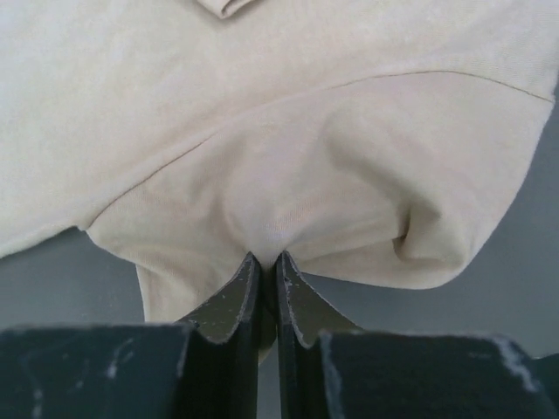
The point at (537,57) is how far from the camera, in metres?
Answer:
0.152 m
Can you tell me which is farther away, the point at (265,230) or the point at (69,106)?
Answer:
the point at (69,106)
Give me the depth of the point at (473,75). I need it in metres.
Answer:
0.150 m
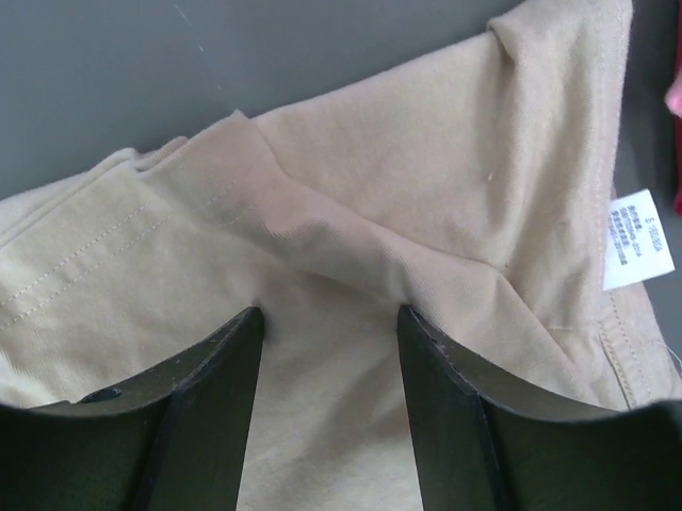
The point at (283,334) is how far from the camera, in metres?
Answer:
0.148 m
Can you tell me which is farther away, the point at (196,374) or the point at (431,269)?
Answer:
the point at (431,269)
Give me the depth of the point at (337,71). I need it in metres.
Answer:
0.147 m
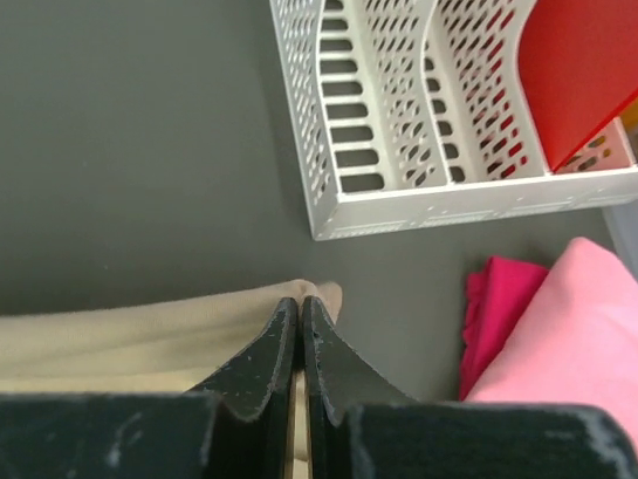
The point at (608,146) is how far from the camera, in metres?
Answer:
0.375 m
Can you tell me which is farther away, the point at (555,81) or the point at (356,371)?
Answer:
the point at (555,81)
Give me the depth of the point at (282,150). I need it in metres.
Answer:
0.398 m
